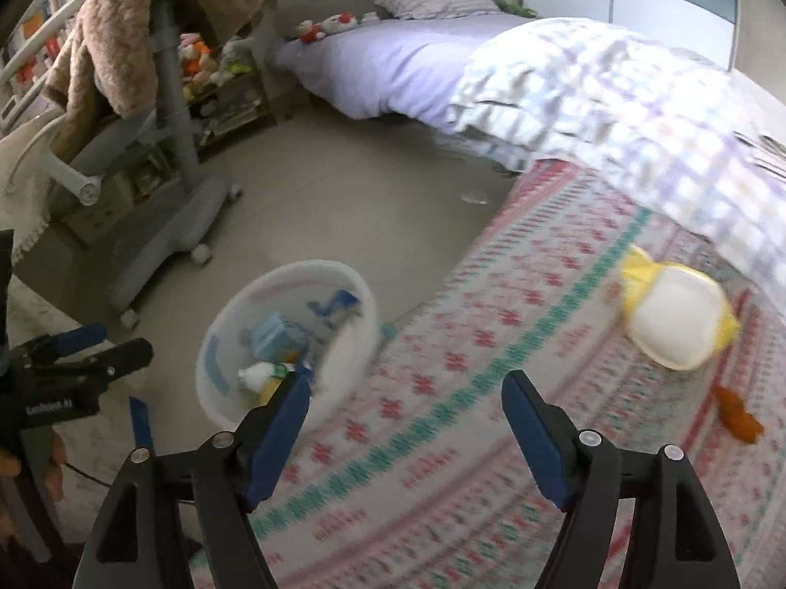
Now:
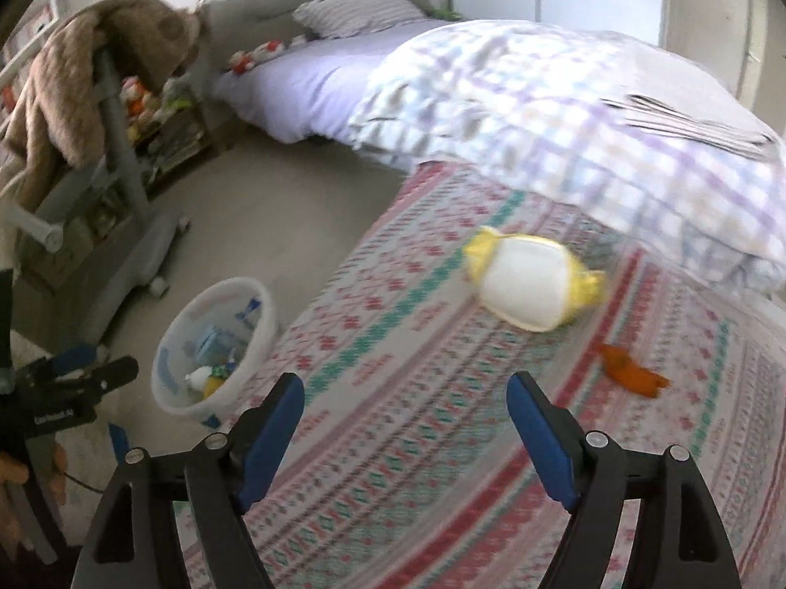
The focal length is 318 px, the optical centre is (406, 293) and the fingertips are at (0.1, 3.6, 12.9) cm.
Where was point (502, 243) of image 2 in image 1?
[663, 271]
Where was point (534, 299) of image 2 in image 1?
[681, 336]
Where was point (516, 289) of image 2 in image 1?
[666, 322]
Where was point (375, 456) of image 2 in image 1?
[510, 506]
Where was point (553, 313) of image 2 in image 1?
[696, 353]
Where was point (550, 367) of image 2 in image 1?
[681, 408]
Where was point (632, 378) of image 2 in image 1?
[739, 424]
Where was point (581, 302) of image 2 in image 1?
[721, 345]
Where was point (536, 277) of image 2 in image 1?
[688, 312]
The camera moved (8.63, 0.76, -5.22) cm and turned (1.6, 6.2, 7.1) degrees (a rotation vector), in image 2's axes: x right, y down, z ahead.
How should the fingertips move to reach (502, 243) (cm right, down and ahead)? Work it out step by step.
In image 1: (663, 271)
Lens distortion: too large to triangulate
Depth by eye ≈ 24.6 cm
Right of the camera ≈ 7.7 cm
Down from the camera ≈ -4.0 cm
From the fingertips = (right, down, depth) - fingertips = (7.7, -4.0, 24.6) - (0.1, 3.6, 12.9) = (7.6, -7.6, 11.7) cm
If I closed now, would that point be between the fingertips? no
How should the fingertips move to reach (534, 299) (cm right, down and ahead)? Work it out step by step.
In image 1: (681, 336)
Lens distortion: too large to triangulate
Depth by eye ≈ 23.7 cm
Right of the camera ≈ 10.1 cm
Down from the camera ≈ 0.5 cm
From the fingertips = (right, down, depth) - fingertips = (10.1, 0.5, 23.7) - (0.1, 3.6, 12.9) = (10.0, -3.1, 10.8) cm
If I closed now, would that point be between the fingertips? no
